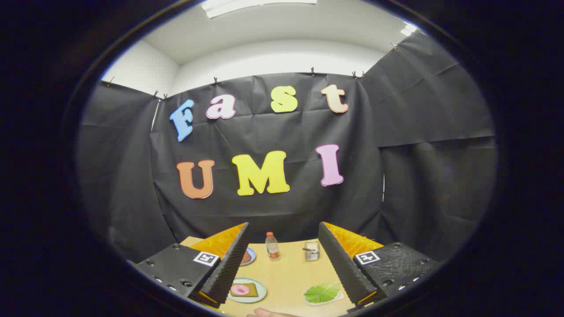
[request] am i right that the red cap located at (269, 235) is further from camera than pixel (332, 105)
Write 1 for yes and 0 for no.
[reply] 0
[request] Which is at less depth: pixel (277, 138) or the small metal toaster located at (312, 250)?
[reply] small metal toaster located at (312, 250)
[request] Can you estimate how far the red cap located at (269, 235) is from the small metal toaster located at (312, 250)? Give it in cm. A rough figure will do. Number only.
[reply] 24
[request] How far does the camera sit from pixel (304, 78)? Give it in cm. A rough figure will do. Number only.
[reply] 95
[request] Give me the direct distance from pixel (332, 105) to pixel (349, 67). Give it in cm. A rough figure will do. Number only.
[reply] 60
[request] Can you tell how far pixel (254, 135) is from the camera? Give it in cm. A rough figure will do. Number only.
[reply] 92
